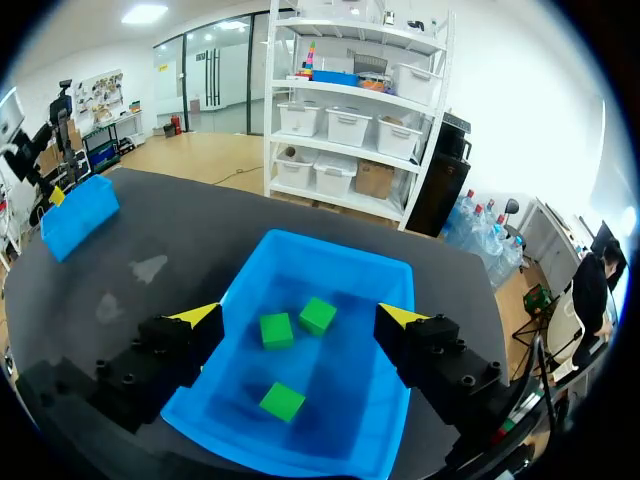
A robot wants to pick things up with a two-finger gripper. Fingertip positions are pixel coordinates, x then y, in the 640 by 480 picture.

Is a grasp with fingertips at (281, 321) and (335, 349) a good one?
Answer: No

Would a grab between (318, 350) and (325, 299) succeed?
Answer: Yes

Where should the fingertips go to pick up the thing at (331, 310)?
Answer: [[296, 311], [337, 332]]

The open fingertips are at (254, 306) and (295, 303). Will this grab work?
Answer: No

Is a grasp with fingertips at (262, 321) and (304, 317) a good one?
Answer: No

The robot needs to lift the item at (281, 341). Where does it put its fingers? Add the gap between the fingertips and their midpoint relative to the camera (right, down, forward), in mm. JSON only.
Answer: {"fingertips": [[277, 308], [288, 362]], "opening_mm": 66, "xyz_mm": [-26, 109, 208]}

